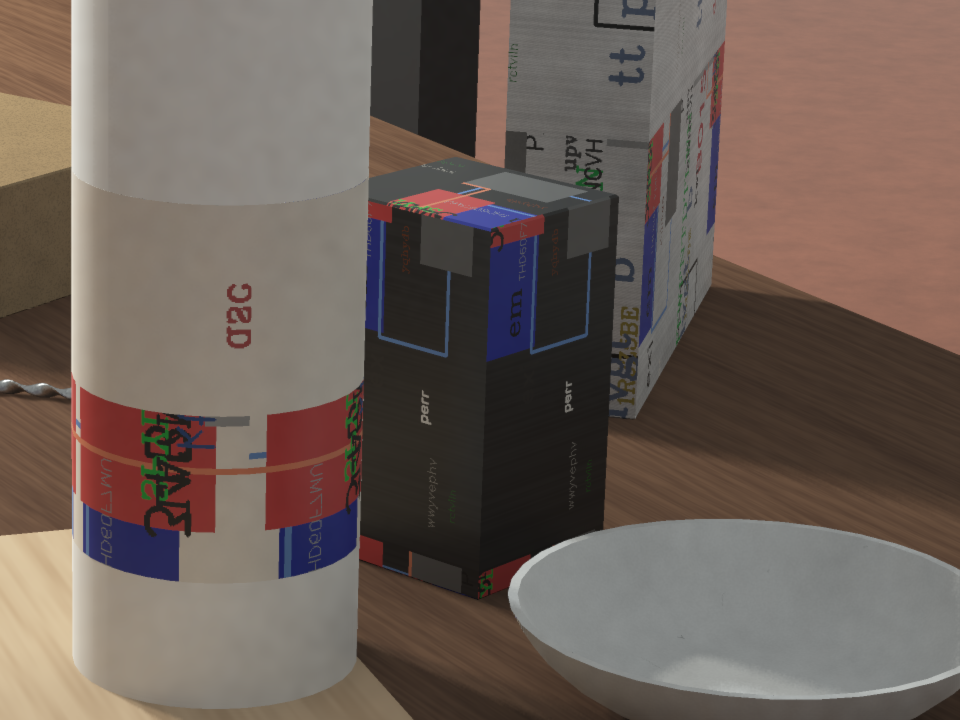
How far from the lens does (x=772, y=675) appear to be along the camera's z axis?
3.444ft

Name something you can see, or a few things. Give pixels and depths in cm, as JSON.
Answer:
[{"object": "bowl", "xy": [744, 621], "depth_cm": 108.2}]

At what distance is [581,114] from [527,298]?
0.188 metres

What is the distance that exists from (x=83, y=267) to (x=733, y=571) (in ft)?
0.783

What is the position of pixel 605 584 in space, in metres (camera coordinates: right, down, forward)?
(0.040, 0.071, 1.076)

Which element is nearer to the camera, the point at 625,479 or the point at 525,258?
the point at 525,258

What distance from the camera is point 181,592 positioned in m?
1.005

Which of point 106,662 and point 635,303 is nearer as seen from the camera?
point 106,662

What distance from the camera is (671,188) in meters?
1.338

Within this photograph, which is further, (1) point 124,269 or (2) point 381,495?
(2) point 381,495

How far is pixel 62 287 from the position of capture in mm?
1431

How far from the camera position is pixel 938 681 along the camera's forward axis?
97.5cm

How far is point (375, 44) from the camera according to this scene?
1955 millimetres

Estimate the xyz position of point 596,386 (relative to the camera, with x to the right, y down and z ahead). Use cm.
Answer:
(3.9, 0.9, 113.8)

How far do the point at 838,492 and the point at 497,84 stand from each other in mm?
4535

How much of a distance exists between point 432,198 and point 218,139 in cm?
15.8

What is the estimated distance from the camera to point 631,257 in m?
1.282

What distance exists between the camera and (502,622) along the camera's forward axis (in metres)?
1.096
